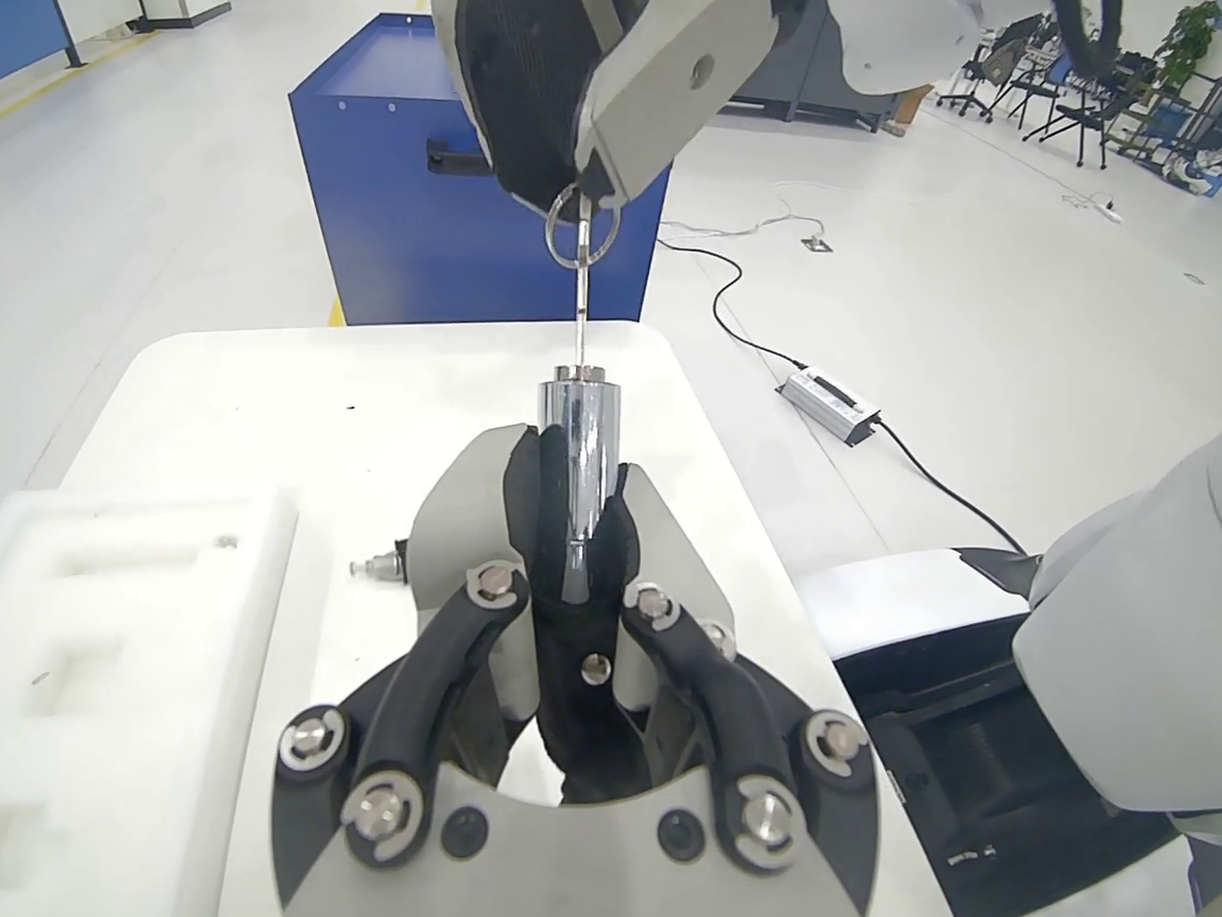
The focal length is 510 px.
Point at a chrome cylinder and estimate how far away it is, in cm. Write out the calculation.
Location: (580, 402)
Endpoints: (579, 365), (579, 602)
Size in pixels = 602 - 365 = 237 px
Real size ≈ 5.2 cm
Distance from the camera = focal length · real size / size in pixels = 510 · 5.2 / 237 = 11.2 cm
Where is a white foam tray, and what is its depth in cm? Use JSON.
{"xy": [100, 640], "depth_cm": 29.7}
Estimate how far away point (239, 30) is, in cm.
431.6
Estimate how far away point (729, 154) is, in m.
3.156
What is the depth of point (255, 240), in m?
1.867
